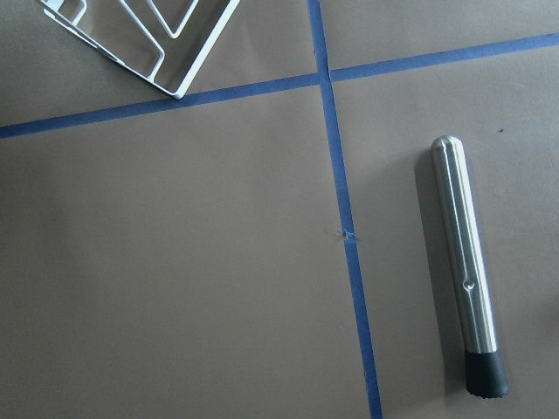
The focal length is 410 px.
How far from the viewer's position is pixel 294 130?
338mm

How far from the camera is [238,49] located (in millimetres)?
337

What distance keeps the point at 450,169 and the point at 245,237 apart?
0.173 meters

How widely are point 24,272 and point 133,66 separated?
19.9cm

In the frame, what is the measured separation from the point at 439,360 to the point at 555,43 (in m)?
0.278

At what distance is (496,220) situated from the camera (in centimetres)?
33.5

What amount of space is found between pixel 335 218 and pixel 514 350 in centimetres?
18.5

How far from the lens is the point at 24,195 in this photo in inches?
13.62

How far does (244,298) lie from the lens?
0.343m

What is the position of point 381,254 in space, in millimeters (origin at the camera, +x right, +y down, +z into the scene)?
(84, 36, 339)

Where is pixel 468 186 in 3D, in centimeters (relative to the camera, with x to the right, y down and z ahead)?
(14.8, -2.0, 31.9)

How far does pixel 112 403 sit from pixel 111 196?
178mm

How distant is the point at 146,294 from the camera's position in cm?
34.5

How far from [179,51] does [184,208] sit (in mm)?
131

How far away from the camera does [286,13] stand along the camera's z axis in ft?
1.100

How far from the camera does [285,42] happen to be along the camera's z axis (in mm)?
336

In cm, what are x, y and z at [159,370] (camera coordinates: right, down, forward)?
(-10.3, 13.5, 34.6)

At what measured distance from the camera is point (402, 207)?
33.7cm
